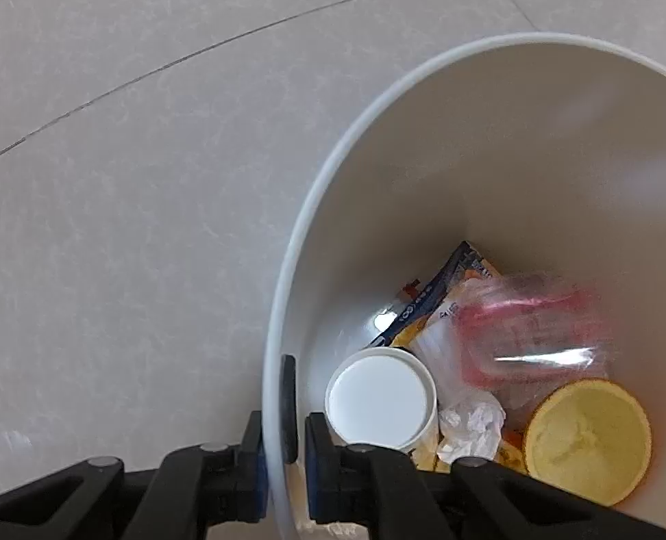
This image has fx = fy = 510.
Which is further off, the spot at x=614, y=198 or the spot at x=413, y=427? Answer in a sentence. I think the spot at x=413, y=427.
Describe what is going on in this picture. A black two-fingered gripper is at the rim of a pale, round bin standing on a light grey floor, with one finger on each side of the bin's wall. Inside the bin is a pile of rubbish, including a round white item, clear plastic with pink-red on it, a dark blue and orange wrapper, and a yellow citrus rind.
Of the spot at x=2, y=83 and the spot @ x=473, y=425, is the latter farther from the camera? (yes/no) no
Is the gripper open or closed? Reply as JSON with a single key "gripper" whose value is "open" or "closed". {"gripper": "open"}
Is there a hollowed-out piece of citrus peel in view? Yes, there is one.
